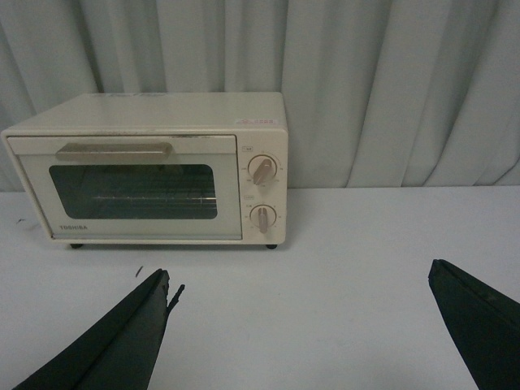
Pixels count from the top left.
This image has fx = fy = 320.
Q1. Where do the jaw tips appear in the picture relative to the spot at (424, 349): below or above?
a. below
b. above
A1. b.

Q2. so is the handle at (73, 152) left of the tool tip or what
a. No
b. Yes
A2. b.

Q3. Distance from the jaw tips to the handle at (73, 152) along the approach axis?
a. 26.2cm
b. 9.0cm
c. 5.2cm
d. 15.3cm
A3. a.

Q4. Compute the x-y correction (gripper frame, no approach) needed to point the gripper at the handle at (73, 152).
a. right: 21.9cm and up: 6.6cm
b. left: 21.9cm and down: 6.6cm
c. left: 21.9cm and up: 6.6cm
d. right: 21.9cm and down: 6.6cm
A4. b.

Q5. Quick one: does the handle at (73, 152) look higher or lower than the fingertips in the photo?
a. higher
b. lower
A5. a.

